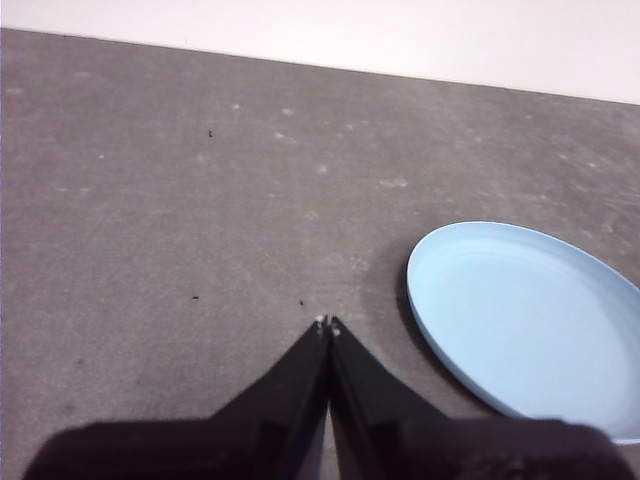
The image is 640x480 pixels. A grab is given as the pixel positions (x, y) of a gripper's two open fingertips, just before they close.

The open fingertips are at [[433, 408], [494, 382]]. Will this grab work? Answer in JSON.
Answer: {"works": true}

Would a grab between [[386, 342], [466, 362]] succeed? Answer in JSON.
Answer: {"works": true}

